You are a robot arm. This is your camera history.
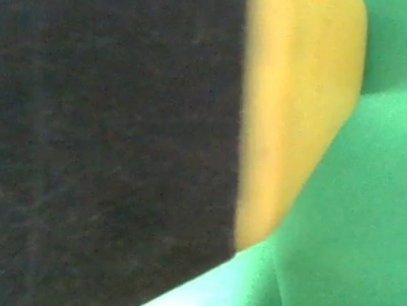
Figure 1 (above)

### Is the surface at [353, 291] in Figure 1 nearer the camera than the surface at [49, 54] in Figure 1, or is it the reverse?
The surface at [49, 54] in Figure 1

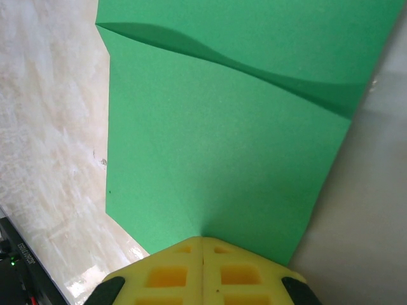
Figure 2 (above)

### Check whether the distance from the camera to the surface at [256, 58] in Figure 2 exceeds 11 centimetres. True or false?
False

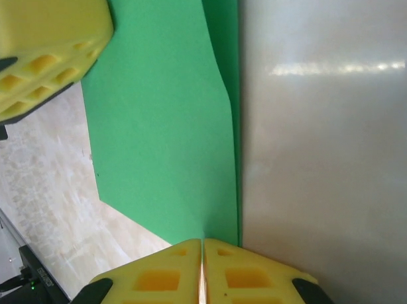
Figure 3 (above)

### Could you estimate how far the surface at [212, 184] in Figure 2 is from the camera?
8.2 centimetres

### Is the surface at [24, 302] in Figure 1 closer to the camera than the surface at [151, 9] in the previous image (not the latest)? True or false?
True

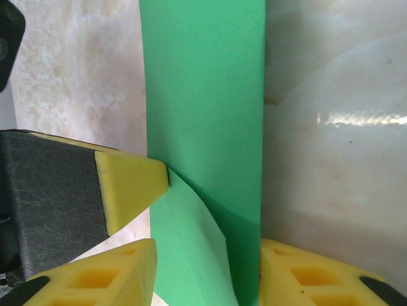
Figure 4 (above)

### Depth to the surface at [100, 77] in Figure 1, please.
3.4 centimetres

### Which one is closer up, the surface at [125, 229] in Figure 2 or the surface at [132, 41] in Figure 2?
The surface at [132, 41] in Figure 2

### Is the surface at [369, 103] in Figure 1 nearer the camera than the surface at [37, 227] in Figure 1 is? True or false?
False

